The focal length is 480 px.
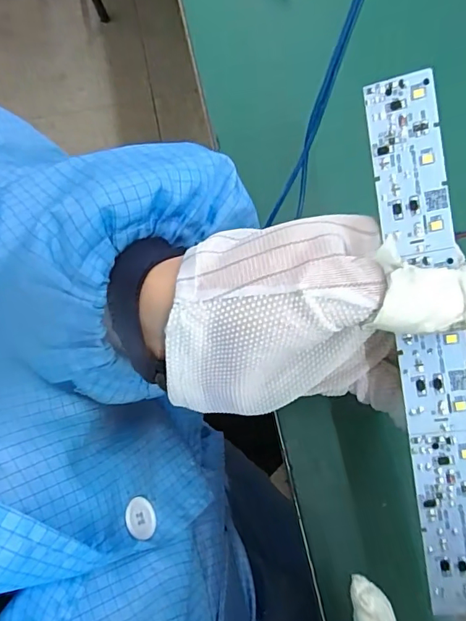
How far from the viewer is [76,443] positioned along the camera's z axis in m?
0.203

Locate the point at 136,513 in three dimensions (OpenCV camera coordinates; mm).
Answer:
(-46, 96, 219)

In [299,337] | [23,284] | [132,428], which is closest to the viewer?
[299,337]

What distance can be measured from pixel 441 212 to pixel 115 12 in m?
1.736

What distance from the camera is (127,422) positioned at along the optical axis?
0.789 feet

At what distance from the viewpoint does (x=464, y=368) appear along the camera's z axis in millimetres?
167

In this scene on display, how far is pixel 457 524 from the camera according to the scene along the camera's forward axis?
161 mm

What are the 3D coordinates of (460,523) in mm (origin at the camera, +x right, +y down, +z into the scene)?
(80, 75, 161)

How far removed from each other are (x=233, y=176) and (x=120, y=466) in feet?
0.476

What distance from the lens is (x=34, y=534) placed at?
6.12 inches

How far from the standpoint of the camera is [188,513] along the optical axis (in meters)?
0.266

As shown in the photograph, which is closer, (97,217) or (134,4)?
(97,217)

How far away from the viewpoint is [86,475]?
19.9 centimetres

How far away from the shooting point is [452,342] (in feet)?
0.553

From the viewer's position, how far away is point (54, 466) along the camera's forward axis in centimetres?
18.7

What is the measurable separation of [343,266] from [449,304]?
0.125ft

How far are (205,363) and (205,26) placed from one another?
29.7 centimetres

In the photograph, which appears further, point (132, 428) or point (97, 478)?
point (132, 428)

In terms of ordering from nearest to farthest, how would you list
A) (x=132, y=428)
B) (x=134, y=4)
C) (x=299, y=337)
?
(x=299, y=337)
(x=132, y=428)
(x=134, y=4)

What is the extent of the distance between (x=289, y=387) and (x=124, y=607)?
0.116m

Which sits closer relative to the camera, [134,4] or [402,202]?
[402,202]

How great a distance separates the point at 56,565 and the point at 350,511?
0.436ft

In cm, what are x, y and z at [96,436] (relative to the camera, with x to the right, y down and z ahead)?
(-6.2, 5.8, 21.7)
